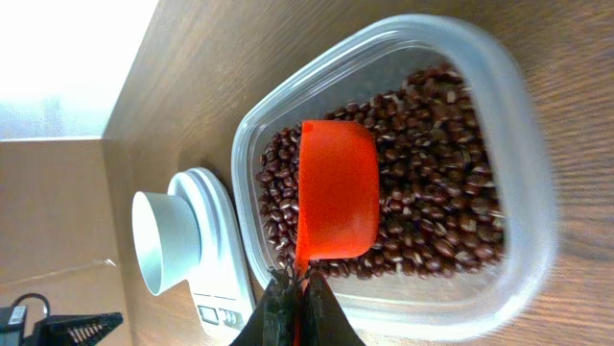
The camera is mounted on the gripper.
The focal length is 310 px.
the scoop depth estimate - 12 cm
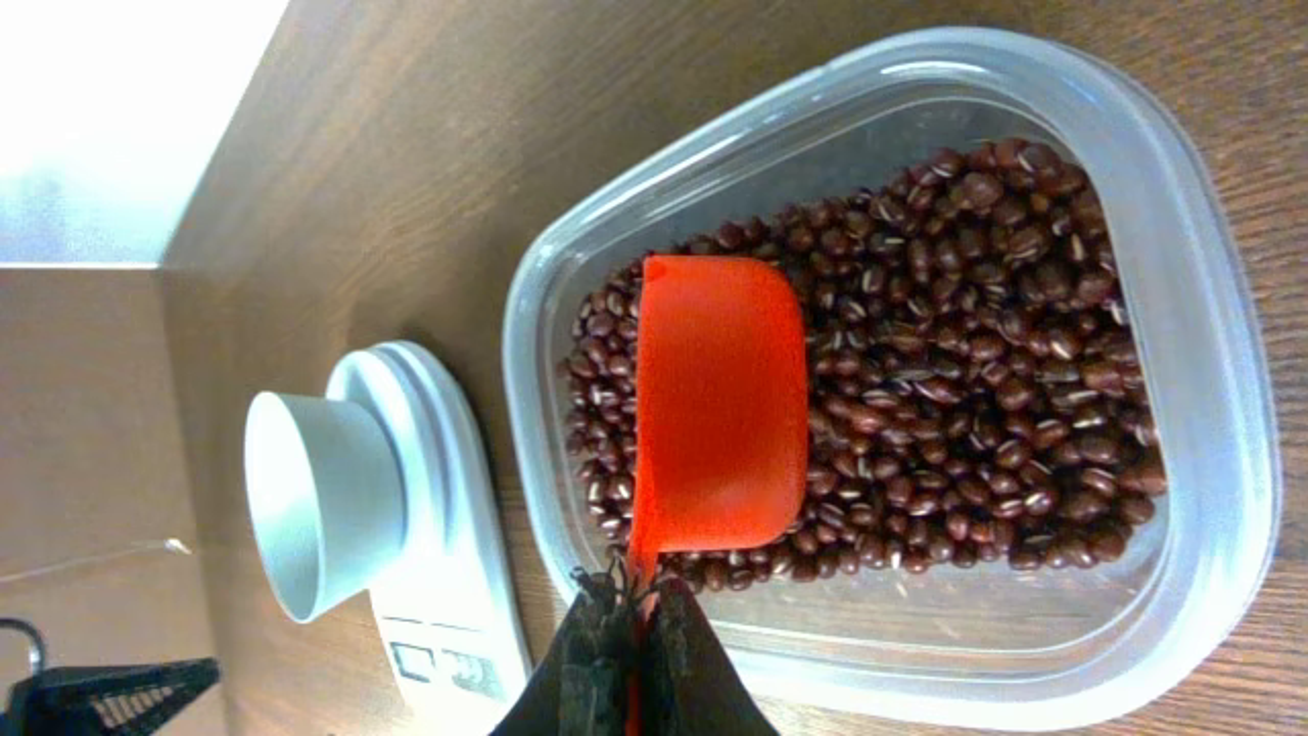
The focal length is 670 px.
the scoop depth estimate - 12 cm
